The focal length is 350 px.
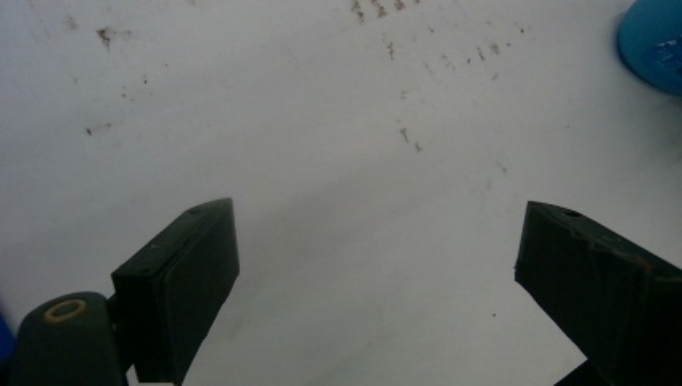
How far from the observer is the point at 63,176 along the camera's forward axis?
14.4 cm

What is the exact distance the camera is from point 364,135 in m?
0.17

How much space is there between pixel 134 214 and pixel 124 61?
67 mm

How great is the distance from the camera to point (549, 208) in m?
0.09

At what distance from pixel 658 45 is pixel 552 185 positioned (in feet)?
0.32

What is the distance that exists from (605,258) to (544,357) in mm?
163

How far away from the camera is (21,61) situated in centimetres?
14.3

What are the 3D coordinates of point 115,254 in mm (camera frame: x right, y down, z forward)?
(-96, 26, 147)

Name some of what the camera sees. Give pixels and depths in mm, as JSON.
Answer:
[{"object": "blue bottle", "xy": [655, 41], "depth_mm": 197}]

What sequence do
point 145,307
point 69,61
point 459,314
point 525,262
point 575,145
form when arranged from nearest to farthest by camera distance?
point 145,307 → point 525,262 → point 69,61 → point 459,314 → point 575,145

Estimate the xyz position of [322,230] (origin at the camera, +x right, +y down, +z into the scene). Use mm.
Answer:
(-8, 18, 168)

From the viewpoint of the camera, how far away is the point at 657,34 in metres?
0.20

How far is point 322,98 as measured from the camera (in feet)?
0.56

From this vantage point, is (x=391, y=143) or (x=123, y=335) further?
(x=391, y=143)

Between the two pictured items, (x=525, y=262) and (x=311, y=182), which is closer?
(x=525, y=262)

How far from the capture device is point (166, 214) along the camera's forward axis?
152mm

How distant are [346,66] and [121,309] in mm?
147

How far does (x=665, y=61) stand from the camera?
0.656ft
